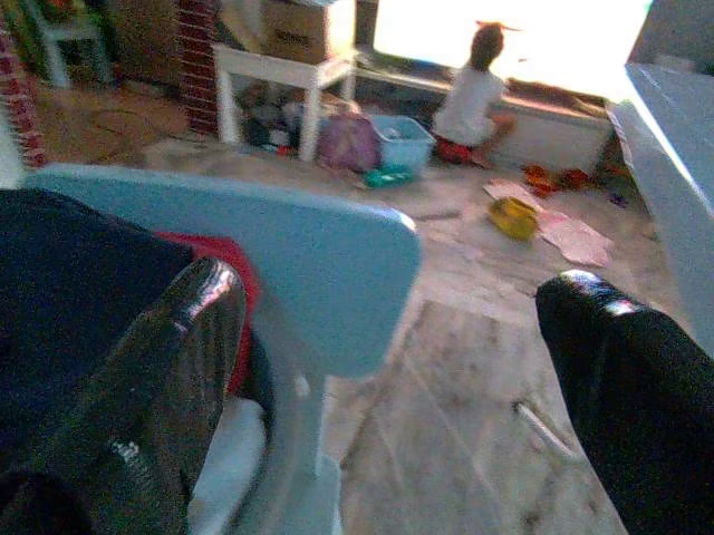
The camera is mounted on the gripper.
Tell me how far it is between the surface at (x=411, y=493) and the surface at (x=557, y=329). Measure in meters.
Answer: 0.870 m
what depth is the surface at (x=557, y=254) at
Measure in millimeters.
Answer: 1561 mm
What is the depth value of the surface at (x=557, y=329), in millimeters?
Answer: 94 mm
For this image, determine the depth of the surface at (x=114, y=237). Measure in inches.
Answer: 10.9 in
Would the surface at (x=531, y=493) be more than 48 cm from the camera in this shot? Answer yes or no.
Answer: yes
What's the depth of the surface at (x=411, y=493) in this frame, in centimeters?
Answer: 85.4 cm
